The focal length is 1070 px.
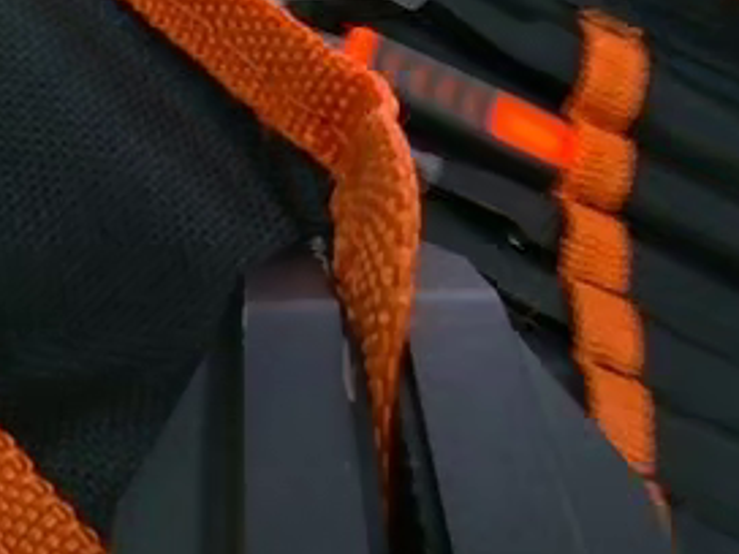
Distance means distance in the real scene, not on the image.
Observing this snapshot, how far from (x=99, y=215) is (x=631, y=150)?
0.303 ft

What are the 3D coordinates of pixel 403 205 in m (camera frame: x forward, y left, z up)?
(0.090, -0.003, 0.006)

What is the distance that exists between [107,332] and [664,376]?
0.078 meters

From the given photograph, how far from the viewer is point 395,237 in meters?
0.087

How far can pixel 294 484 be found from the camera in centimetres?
6.4

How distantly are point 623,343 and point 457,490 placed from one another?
87mm

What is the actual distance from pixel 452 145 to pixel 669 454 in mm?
50

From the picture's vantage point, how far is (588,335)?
0.473 ft

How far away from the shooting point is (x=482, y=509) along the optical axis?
0.064m

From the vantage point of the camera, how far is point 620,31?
180 millimetres

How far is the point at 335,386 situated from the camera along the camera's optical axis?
70 millimetres

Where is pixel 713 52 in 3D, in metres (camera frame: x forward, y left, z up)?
(0.188, -0.058, 0.039)

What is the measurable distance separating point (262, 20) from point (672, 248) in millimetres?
79

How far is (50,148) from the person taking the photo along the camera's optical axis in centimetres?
11.0

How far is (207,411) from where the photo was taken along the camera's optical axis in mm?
72

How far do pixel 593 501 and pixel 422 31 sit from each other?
0.113m

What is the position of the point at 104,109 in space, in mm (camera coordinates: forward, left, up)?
(113, 29, 18)

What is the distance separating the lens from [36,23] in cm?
11.6
